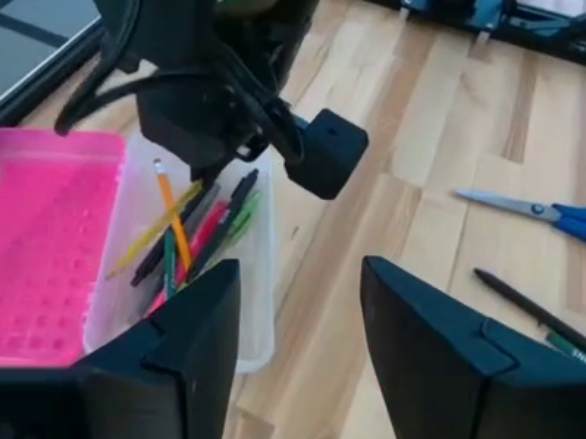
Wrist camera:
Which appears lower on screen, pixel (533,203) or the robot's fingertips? The robot's fingertips
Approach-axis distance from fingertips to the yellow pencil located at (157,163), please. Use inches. 13.3 in
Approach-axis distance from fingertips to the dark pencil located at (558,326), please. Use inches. 9.0 in
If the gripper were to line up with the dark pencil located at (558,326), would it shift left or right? Right
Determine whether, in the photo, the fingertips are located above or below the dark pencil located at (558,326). Above
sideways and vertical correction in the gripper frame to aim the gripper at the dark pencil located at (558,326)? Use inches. 9.1 in right; 6.8 in down
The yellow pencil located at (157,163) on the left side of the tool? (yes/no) Yes
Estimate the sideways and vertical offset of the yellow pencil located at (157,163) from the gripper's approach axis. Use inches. 4.3 in left; 2.7 in down
